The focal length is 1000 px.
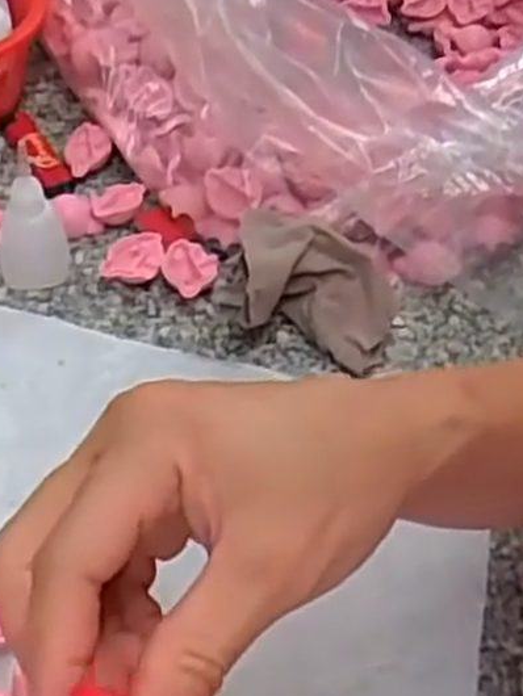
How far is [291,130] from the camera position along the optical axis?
525 millimetres

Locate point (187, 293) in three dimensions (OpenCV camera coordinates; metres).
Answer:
(-0.039, -0.029, 0.521)

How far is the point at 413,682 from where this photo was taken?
1.327ft

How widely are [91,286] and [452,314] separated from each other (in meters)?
0.191

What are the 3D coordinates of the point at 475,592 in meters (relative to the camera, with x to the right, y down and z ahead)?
(0.087, 0.099, 0.426)

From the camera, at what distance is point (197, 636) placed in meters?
0.231

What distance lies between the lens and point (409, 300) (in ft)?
1.768

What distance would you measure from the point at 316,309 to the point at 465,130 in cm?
12.3

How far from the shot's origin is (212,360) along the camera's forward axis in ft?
1.633

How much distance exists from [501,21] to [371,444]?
0.503 m

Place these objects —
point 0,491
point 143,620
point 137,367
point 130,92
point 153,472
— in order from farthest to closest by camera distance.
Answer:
point 130,92, point 137,367, point 0,491, point 143,620, point 153,472

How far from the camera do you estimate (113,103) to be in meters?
0.572

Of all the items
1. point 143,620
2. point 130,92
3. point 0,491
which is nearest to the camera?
point 143,620

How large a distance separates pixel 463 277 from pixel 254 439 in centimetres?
32.6

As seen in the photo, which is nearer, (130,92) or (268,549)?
(268,549)

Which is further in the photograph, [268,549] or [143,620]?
[143,620]

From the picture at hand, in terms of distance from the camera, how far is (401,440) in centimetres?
26.9

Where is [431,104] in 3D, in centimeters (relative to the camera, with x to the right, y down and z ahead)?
(8.9, -12.7, 51.3)

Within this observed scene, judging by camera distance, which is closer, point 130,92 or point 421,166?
point 421,166

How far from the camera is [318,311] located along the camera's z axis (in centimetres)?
50.3

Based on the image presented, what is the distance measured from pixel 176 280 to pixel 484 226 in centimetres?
17.4

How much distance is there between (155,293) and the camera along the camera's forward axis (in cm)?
52.7

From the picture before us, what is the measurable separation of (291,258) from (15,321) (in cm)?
14.3
